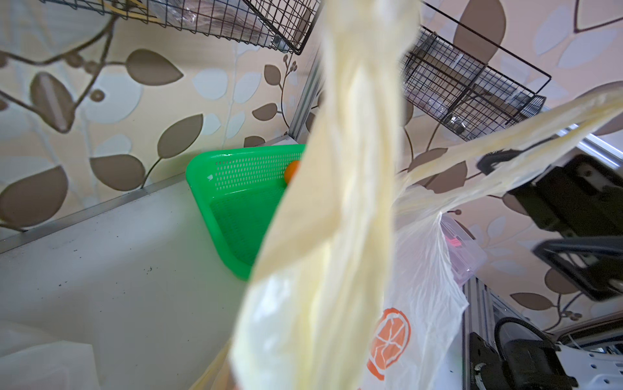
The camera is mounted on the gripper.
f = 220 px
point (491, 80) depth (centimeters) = 48
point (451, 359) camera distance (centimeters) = 46
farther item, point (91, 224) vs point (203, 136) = point (203, 136)
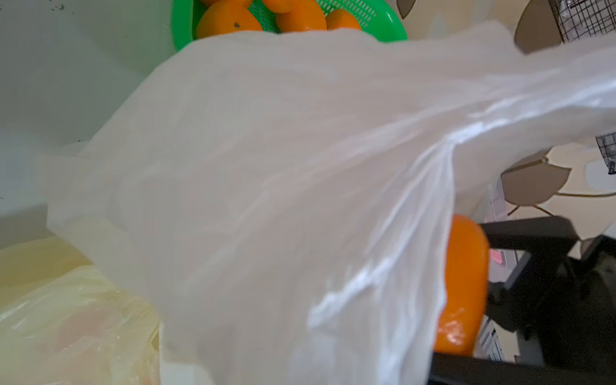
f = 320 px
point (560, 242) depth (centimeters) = 14
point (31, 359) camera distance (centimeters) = 27
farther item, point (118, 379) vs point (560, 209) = point (560, 209)
